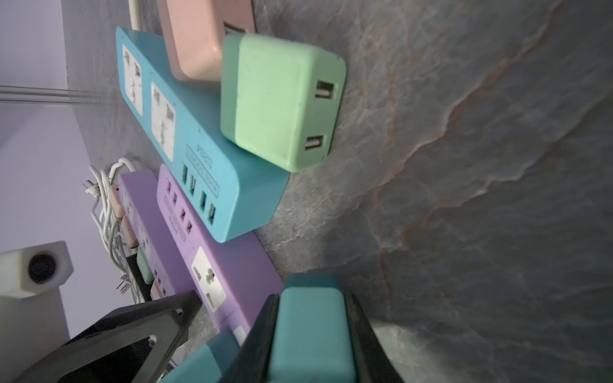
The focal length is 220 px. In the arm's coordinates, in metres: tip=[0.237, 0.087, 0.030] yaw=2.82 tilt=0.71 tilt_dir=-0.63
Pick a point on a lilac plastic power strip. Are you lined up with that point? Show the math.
Lilac plastic power strip: pixel (233, 272)
Where the gripper would land if lowered vertically: (332, 281)
Offset right in the image ~ -0.052 m
Offset up in the image ~ -0.005 m (as if seen from straight overhead; perspective puts the point's pixel above the landing spot)
Image right, in the arm's axes = (cos(yaw), sin(yaw)) = (cos(2.82), sin(2.82)) = (-0.949, 0.316)
Image up, in the arm's axes = (-sin(yaw), cos(yaw)) = (-0.316, -0.949)
Move = offset right * image right + offset up * image up = -0.052 * (-0.949, 0.316) + (-0.005) * (-0.316, -0.949) = (0.051, -0.012) m
Target = tip + move = (0.237, 0.087) + (0.051, -0.012) = (0.288, 0.075) m
Distance to move = sqrt(0.051**2 + (-0.012)**2) = 0.052 m
Lined up (within 0.02 m)? 0.052 >= 0.02, so no
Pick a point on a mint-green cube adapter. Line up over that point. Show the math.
Mint-green cube adapter: pixel (282, 77)
Where the gripper would land if lowered vertically: (332, 281)
Offset right in the image ~ -0.005 m
Offset up in the image ~ 0.087 m
Image right, in the arm's axes = (cos(yaw), sin(yaw)) = (cos(2.82), sin(2.82)) = (-0.949, 0.316)
Image up, in the arm's axes = (-sin(yaw), cos(yaw)) = (-0.316, -0.949)
Move = offset right * image right + offset up * image up = -0.005 * (-0.949, 0.316) + 0.087 * (-0.316, -0.949) = (-0.023, -0.084) m
Target = tip + move = (0.237, 0.087) + (-0.023, -0.084) = (0.214, 0.003) m
Distance to move = sqrt((-0.023)**2 + (-0.084)**2) = 0.087 m
Lined up before the move (within 0.02 m)? 0.087 >= 0.02, so no
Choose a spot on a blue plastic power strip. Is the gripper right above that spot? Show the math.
Blue plastic power strip: pixel (233, 185)
Where the gripper would land if lowered vertically: (332, 281)
Offset right in the image ~ -0.033 m
Offset up in the image ~ 0.048 m
Image right, in the arm's axes = (cos(yaw), sin(yaw)) = (cos(2.82), sin(2.82)) = (-0.949, 0.316)
Image up, in the arm's axes = (-sin(yaw), cos(yaw)) = (-0.316, -0.949)
Move = offset right * image right + offset up * image up = -0.033 * (-0.949, 0.316) + 0.048 * (-0.316, -0.949) = (0.016, -0.056) m
Target = tip + move = (0.237, 0.087) + (0.016, -0.056) = (0.253, 0.031) m
Distance to move = sqrt(0.016**2 + (-0.056)**2) = 0.058 m
Lined up (within 0.02 m)? 0.058 >= 0.02, so no
